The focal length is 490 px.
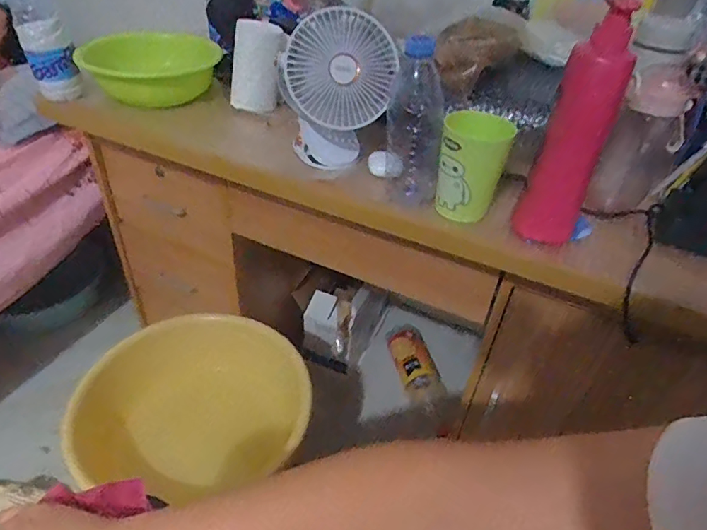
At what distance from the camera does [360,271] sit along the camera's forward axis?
0.783 metres

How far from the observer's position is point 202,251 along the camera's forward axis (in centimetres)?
95.2

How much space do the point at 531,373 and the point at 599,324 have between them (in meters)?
0.148

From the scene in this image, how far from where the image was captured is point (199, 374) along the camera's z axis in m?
0.904

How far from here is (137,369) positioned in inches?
34.85

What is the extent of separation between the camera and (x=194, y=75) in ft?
2.722

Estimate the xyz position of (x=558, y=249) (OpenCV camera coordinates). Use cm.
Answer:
(24.6, -1.8, 58.2)

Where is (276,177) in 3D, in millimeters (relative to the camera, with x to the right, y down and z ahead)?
(-107, -123, 678)

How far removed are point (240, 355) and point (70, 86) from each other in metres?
0.538

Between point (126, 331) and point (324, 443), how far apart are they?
3.487 feet

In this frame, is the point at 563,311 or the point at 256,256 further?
the point at 256,256

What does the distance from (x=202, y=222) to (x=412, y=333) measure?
659 millimetres

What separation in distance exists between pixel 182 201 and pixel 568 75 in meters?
0.665

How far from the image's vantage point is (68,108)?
2.669ft

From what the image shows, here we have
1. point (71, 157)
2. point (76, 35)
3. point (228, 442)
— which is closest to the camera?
point (228, 442)

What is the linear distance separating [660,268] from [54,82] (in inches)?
36.22

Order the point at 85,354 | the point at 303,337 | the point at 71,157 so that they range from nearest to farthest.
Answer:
the point at 71,157
the point at 303,337
the point at 85,354

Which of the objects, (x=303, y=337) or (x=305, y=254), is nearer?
(x=305, y=254)

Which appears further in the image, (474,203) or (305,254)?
(305,254)

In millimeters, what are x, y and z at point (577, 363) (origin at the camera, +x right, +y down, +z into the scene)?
(330, 145, 714)

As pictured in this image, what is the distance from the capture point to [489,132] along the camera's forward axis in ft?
1.790

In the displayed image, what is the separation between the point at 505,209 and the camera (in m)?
0.598

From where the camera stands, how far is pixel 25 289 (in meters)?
1.033
